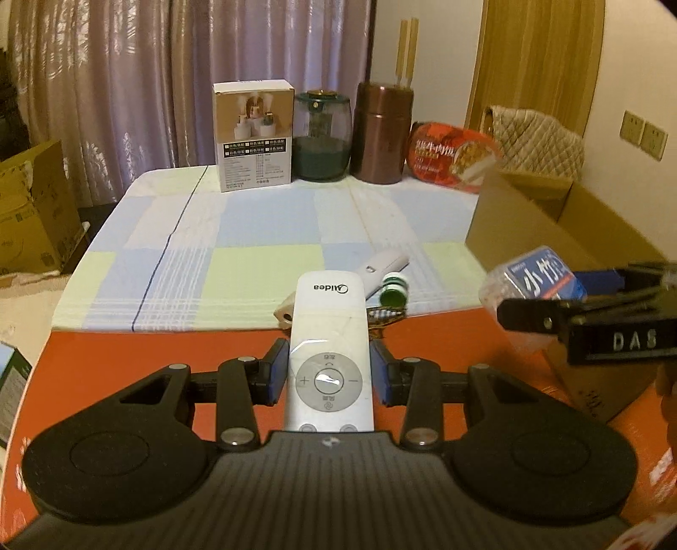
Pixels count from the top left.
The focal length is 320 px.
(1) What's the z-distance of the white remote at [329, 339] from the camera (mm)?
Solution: 154 mm
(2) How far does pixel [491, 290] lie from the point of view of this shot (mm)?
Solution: 173 mm
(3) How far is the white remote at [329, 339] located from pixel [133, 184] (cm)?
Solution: 59.6 cm
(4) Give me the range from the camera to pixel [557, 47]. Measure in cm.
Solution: 52.4 cm
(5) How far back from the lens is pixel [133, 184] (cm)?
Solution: 54.1 cm
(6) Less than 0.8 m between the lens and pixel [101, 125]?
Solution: no
